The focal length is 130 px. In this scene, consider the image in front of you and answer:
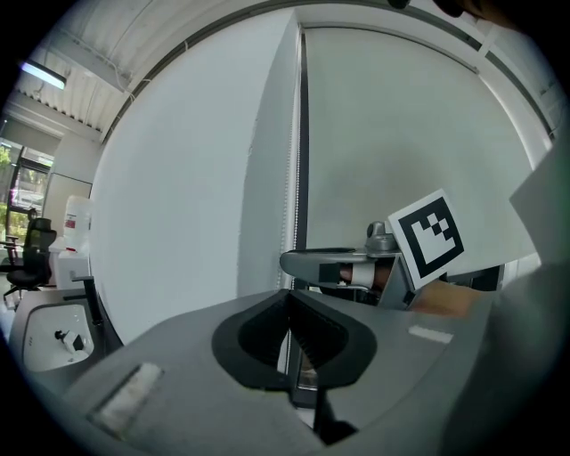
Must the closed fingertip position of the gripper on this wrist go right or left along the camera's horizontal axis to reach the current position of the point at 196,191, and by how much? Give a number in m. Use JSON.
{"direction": "left", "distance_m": 0.092}

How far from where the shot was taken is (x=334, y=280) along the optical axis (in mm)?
128

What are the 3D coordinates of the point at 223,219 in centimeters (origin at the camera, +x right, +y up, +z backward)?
(-4.9, 0.5, -10.2)

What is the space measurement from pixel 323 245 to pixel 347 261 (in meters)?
0.135

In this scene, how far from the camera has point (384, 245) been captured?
0.362 ft

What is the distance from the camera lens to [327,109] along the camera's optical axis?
0.278m

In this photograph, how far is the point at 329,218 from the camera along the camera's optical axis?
25.8 centimetres

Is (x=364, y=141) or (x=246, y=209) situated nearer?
(x=246, y=209)

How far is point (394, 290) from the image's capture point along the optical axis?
0.313 feet

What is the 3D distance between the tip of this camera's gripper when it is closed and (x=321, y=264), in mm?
41

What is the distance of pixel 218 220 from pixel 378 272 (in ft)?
0.509

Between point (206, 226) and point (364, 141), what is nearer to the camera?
point (206, 226)

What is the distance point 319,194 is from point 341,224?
0.076 meters

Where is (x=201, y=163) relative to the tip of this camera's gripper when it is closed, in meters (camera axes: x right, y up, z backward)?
(-0.092, 0.116, -0.005)

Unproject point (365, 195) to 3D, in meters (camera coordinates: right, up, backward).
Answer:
(0.160, 0.061, -0.243)

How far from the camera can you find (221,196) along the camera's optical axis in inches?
4.11

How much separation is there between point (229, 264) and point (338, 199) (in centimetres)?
23.5

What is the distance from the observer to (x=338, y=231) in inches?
9.92

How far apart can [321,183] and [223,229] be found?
227 mm

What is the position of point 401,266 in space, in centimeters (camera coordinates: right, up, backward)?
(10.1, -3.6, -9.4)

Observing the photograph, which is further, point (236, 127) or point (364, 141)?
point (364, 141)

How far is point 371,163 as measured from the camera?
0.799ft

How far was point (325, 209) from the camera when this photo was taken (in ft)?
0.860

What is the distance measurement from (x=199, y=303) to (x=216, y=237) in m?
0.067
